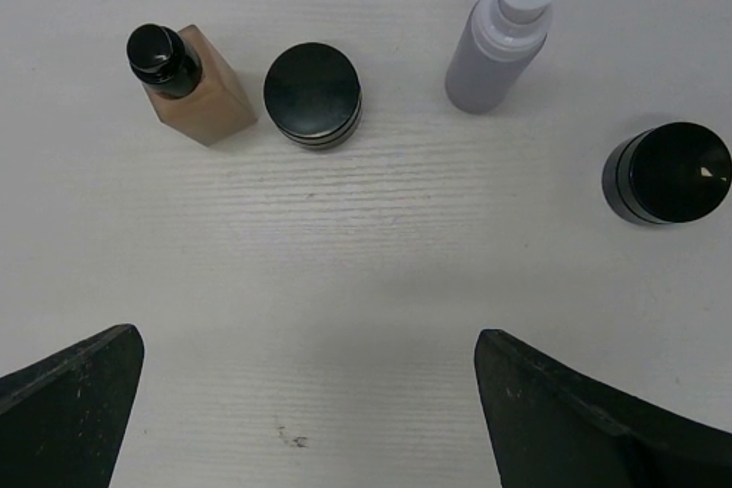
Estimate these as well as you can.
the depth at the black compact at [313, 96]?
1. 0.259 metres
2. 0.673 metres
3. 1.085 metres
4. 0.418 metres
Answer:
1
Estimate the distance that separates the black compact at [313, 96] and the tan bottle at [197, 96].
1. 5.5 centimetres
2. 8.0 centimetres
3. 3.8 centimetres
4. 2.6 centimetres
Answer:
1
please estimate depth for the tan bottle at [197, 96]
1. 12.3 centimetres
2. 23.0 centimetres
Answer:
2
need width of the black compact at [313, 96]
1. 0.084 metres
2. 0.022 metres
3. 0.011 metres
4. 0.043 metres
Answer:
4
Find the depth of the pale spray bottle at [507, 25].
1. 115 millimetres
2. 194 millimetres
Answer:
2
